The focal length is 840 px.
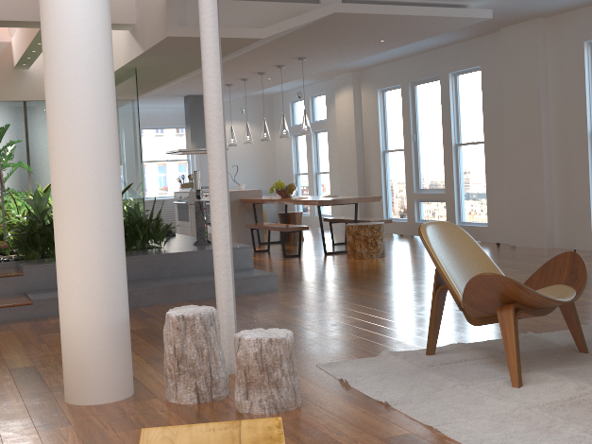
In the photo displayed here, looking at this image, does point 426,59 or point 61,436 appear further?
point 426,59

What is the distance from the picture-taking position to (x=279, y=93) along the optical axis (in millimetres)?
17029

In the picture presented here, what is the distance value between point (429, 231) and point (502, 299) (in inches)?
24.4

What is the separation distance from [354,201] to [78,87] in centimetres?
667

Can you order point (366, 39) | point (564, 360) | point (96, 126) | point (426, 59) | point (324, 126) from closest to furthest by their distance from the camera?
point (96, 126)
point (564, 360)
point (366, 39)
point (426, 59)
point (324, 126)

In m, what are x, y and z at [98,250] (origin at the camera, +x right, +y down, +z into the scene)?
(-0.92, 0.13, 3.95)

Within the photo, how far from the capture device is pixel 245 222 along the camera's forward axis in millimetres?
12875

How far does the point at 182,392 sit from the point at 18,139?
8961 millimetres

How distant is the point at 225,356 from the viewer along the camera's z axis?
442cm

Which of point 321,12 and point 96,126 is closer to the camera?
point 96,126

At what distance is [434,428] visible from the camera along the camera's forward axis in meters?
3.29

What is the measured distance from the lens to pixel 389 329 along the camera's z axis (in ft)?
17.8

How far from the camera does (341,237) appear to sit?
13.2 metres

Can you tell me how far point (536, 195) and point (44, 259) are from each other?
5.63 m

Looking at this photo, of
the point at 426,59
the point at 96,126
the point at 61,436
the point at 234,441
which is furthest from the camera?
the point at 426,59

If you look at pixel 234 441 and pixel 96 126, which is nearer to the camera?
pixel 234 441

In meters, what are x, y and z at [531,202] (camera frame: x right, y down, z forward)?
(2.83, -0.23, 10.01)

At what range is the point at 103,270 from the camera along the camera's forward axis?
13.0ft

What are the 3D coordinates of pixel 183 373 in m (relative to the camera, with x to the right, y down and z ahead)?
(-0.52, 0.70, 3.90)

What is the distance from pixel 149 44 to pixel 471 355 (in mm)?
4633

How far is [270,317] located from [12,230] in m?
3.05

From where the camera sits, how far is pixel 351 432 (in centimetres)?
333

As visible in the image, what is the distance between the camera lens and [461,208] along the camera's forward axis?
1170 cm
